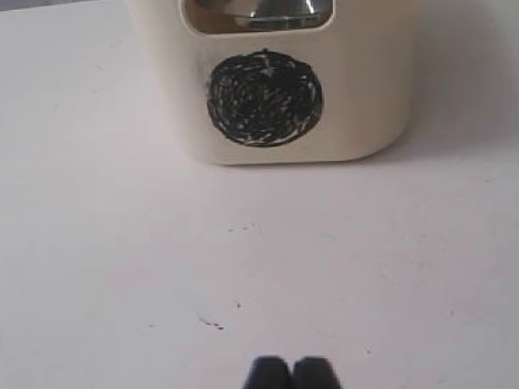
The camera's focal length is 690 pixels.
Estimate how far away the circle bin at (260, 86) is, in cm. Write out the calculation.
Real size ≈ 15.5 cm
Edges: (140, 41), (414, 41)
Size in the image = 414 - 140 = 274 px
Depth = focal length · real size / size in the image = 690 · 15.5 / 274 = 39.0 cm
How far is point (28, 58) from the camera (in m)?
0.600
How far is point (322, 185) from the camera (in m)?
0.412
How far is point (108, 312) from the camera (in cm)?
34.7
